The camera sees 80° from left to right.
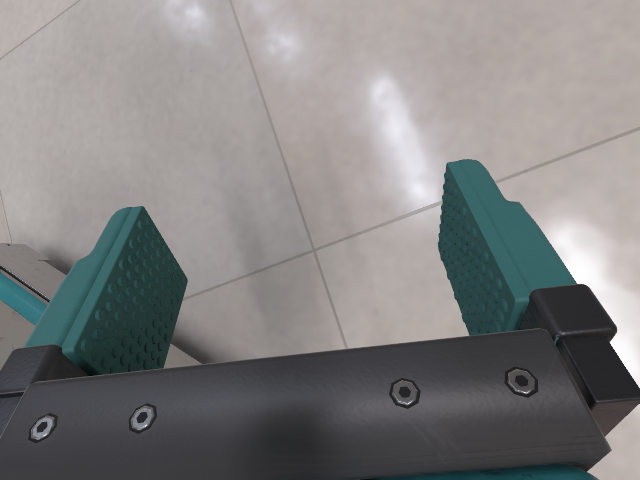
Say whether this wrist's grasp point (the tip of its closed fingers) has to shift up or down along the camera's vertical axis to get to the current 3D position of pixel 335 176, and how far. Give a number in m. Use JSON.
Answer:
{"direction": "up", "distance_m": 0.072}

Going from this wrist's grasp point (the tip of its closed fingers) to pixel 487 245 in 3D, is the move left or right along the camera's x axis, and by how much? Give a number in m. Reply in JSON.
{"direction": "right", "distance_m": 0.046}

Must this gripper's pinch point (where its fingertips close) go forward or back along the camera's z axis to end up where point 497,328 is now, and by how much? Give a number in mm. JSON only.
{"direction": "back", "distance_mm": 44}

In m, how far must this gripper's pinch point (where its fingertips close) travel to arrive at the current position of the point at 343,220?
0.325

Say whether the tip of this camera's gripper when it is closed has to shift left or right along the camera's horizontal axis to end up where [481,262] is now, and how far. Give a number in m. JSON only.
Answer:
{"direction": "right", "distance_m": 0.047}

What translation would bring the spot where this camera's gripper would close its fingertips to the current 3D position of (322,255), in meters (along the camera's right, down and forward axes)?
(0.010, 0.023, 0.330)

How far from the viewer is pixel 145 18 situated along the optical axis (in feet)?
1.822

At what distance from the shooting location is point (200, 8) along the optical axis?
0.525 meters

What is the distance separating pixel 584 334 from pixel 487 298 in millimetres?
26

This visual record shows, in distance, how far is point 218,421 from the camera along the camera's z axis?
61 millimetres

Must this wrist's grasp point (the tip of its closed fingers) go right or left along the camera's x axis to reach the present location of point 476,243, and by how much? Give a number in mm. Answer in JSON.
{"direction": "right", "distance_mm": 46}

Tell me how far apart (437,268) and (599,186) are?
0.173m

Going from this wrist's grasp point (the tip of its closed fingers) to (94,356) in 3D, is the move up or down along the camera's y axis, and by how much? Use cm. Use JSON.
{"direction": "down", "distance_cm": 3.2}

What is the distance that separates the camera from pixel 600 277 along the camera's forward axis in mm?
371

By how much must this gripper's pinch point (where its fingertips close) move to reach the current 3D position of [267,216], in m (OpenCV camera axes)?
(-0.060, -0.026, 0.355)

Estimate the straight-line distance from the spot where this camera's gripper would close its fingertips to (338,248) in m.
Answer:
0.326

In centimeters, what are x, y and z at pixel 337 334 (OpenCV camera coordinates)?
(2.1, 11.2, 45.3)

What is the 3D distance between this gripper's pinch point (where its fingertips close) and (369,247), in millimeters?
319

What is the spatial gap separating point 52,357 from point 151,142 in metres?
0.526

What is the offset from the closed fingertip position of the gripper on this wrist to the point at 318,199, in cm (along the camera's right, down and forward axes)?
(0.5, -4.5, 33.3)
